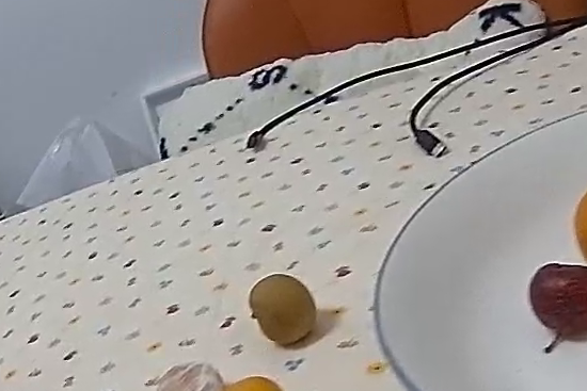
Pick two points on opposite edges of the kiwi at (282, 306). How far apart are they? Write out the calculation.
True size: about 2.9 cm
Edge pixels: (264, 278), (303, 339)
Size in pixels = sqrt((303 - 264)^2 + (339 - 278)^2) = 72 px
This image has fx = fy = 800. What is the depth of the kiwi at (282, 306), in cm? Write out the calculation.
Depth = focal length * true size / size in pixels = 800 * 2.9 / 72 = 32.2 cm
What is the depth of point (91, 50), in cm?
179.9
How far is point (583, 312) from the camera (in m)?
0.241
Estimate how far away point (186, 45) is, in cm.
178.3
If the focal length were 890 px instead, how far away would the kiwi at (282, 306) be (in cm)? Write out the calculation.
Depth = focal length * true size / size in pixels = 890 * 2.9 / 72 = 35.8 cm
